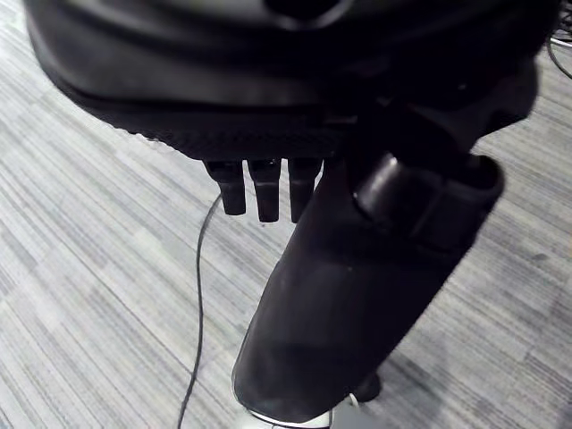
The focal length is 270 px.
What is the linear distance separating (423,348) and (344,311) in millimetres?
516

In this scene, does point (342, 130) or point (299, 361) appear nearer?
point (342, 130)

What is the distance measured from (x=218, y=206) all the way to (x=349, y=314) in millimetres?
672

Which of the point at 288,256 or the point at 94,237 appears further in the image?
the point at 94,237

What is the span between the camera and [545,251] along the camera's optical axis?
0.560 metres

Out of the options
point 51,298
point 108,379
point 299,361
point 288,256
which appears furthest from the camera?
point 51,298

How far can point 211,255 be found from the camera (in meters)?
0.665

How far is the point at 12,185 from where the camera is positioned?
0.791m

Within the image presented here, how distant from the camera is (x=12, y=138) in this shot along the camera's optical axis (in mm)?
856

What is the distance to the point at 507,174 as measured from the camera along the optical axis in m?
0.625

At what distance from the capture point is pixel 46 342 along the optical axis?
24.79 inches

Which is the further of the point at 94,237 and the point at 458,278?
the point at 94,237

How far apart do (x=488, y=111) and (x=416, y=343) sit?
53.0 cm

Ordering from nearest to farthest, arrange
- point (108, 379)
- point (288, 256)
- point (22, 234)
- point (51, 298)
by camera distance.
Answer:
point (288, 256)
point (108, 379)
point (51, 298)
point (22, 234)

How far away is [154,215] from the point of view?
2.353ft

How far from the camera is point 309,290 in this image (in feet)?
0.279

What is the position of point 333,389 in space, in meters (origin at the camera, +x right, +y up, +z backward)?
(0.015, -0.073, -0.120)

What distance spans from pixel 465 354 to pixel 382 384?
6.52 inches

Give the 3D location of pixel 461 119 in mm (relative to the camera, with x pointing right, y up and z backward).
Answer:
(39, 26, -65)

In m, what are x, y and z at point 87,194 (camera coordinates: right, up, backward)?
(-0.602, 0.090, -0.758)

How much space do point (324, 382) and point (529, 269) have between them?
2.067 feet

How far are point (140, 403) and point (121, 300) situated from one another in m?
0.233

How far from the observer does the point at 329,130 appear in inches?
2.41
